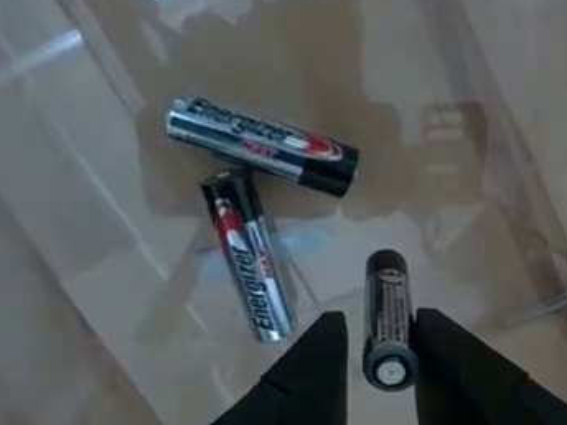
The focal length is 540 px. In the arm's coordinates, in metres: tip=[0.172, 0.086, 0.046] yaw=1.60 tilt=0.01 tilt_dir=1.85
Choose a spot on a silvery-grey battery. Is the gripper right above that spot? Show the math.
Silvery-grey battery: at (391, 364)
Going straight down, the gripper lands at: (354, 239)
Offset right in the image ≈ 0.001 m
Offset up in the image ≈ 0.004 m
Image right, in the arm's axes = (cos(yaw), sin(yaw)) = (cos(1.60), sin(1.60)) = (-0.029, 1.000)
Image up, in the arm's axes = (-sin(yaw), cos(yaw)) = (-1.000, -0.029)
Move = offset right · image right + offset up · image up = 0.001 · (-0.029, 1.000) + 0.004 · (-1.000, -0.029) = (-0.004, 0.001) m
Target = tip + move = (0.172, 0.086) + (-0.004, 0.001) = (0.168, 0.087) m
Distance to move = √((-0.004)² + 0.001²) = 0.004 m
Lined up (within 0.02 m)? 0.004 < 0.02, so yes
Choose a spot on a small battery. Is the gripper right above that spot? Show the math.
Small battery: at (259, 144)
Going straight down, the gripper lands at: (354, 239)
Offset right in the image ≈ -0.025 m
Offset up in the image ≈ 0.031 m
Image right, in the arm's axes = (cos(yaw), sin(yaw)) = (cos(1.60), sin(1.60)) = (-0.029, 1.000)
Image up, in the arm's axes = (-sin(yaw), cos(yaw)) = (-1.000, -0.029)
Move = offset right · image right + offset up · image up = -0.025 · (-0.029, 1.000) + 0.031 · (-1.000, -0.029) = (-0.030, -0.026) m
Target = tip + move = (0.172, 0.086) + (-0.030, -0.026) = (0.142, 0.060) m
Distance to move = √((-0.030)² + (-0.026)²) = 0.040 m
Lined up (within 0.02 m)? 0.040 ≥ 0.02, so no
